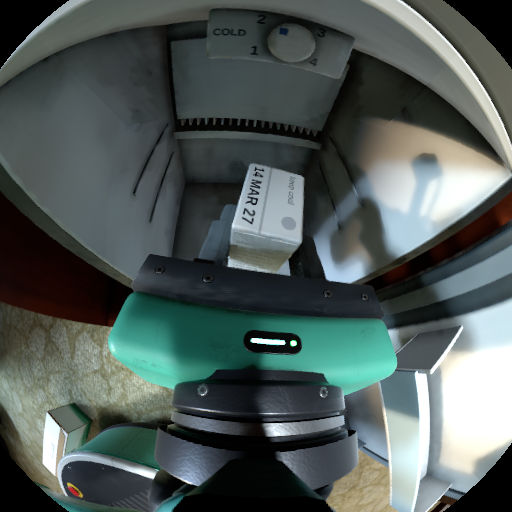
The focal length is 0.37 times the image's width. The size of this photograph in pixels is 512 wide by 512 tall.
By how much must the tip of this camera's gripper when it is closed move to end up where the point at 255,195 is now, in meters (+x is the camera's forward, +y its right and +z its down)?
(-0.055, -0.005, -0.004)

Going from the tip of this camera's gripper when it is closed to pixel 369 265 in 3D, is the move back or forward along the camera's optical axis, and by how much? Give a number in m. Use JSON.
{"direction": "forward", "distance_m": 0.073}

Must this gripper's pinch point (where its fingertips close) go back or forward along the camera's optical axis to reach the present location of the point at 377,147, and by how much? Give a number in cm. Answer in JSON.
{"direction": "forward", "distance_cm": 3.4}

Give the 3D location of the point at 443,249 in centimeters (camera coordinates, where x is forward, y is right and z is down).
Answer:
(29.8, 44.6, -1.5)

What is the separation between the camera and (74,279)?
10.09 inches

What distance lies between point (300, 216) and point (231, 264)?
0.222 ft

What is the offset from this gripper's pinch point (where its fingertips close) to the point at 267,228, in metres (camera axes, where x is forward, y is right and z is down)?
(-0.062, 0.001, 0.017)

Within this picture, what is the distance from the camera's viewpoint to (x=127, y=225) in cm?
19.7

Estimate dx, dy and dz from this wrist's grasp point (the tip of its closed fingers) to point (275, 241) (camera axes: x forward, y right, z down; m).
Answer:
(-0.062, 0.005, 0.024)

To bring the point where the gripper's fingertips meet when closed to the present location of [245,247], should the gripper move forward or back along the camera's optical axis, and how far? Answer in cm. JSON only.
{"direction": "back", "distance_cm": 4.6}

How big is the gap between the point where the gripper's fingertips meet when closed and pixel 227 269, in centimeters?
9.3

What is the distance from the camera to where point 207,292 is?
6.8 centimetres

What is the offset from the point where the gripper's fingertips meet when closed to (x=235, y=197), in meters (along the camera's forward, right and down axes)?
(0.321, -0.059, -0.122)

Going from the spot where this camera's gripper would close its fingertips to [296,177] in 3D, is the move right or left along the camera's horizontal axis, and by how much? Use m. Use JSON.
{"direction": "right", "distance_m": 0.022}

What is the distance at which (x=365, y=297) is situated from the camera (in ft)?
0.26

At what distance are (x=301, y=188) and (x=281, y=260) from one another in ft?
0.16

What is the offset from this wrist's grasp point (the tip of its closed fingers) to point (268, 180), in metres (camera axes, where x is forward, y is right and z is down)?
(-0.049, 0.003, -0.016)

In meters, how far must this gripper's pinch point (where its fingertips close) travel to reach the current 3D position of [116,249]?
0.16

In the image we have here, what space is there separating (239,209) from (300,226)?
0.115 feet

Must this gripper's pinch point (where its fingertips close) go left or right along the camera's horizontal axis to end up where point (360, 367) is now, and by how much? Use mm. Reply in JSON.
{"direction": "right", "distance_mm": 31}
